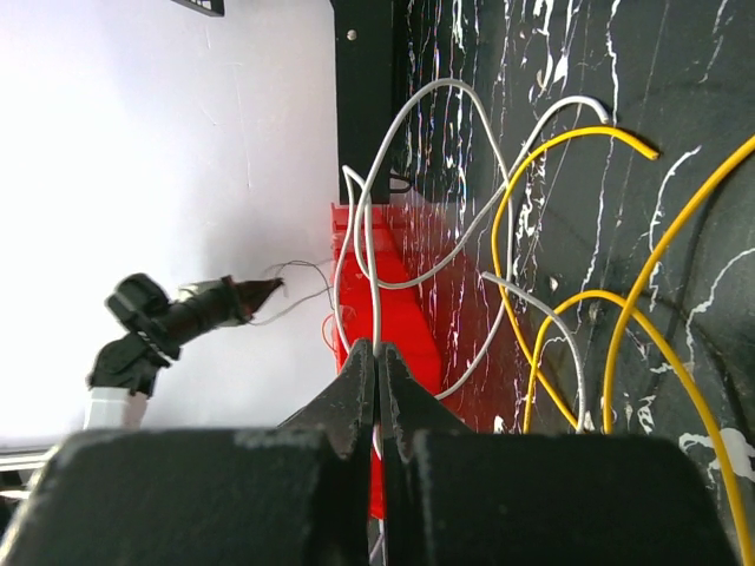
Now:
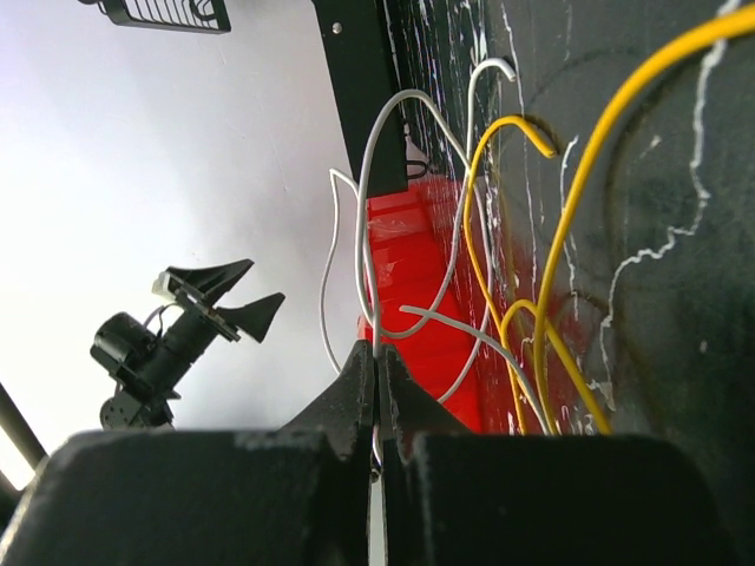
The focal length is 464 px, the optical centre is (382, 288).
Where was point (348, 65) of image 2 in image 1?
[356, 72]
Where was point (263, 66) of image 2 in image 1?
[249, 59]
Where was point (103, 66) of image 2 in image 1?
[73, 21]
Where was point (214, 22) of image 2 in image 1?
[207, 4]
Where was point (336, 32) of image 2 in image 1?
[350, 39]
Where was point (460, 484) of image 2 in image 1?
on the gripper
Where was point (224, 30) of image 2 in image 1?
[217, 13]
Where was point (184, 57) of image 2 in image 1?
[167, 32]
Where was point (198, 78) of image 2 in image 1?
[178, 56]
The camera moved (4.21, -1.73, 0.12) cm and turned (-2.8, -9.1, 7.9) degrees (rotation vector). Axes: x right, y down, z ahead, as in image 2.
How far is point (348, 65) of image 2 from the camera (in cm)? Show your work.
Same point in image 1: (356, 72)
Lens distortion: small
With the camera's turn undone = (356, 72) rotated by (2.8, 9.1, -7.9) degrees = (398, 45)
Disparity in x = 398 - 348 = 50 px
Pixels from centre = 398 - 382 = 16 px
Depth = (focal length · move right - pixels from centre · move ahead) / disparity = (464 · 4.21 - 16 · 0.12) / 50 = (1953.44 - 1.92) / 50 = 1951.52 / 50 = 39.0 cm
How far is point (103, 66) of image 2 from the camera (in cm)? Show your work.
Same point in image 1: (73, 21)
Lens distortion: small
With the camera's turn undone = (73, 21) rotated by (2.8, 9.1, -7.9) degrees = (132, 54)
Disparity in x = 132 - 103 = 29 px
Pixels from centre = 132 - 382 = -250 px
Depth = (focal length · move right - pixels from centre · move ahead) / disparity = (464 · 4.21 - (-250) · 0.12) / 29 = (1953.44 - (-30)) / 29 = 1983.44 / 29 = 68.4 cm
